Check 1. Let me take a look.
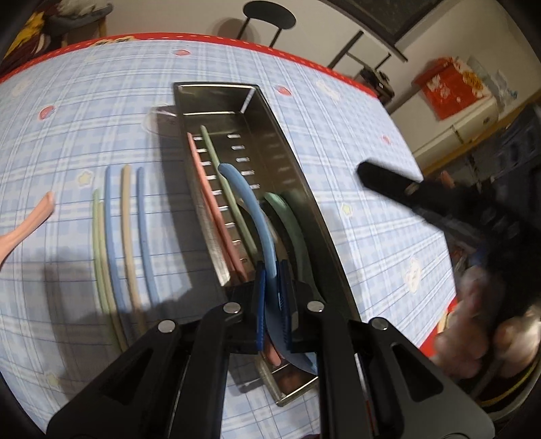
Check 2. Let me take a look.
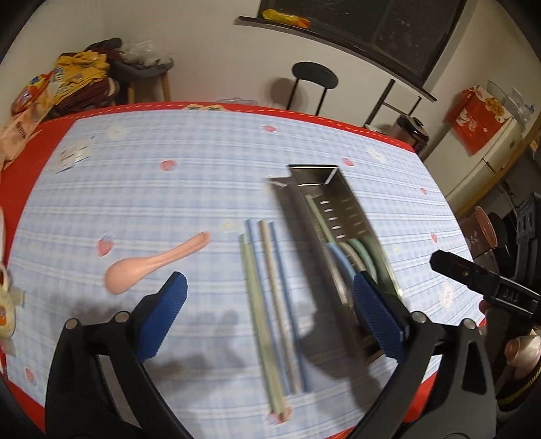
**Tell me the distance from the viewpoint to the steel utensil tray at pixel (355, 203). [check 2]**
297 mm

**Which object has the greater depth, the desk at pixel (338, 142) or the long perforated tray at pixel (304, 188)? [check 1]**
the desk

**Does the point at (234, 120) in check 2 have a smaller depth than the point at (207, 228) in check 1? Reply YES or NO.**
NO

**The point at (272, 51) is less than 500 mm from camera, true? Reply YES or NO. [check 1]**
YES

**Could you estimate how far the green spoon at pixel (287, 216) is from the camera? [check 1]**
179 mm

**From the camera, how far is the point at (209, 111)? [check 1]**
206 mm

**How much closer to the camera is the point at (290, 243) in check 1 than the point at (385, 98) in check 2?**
975 mm

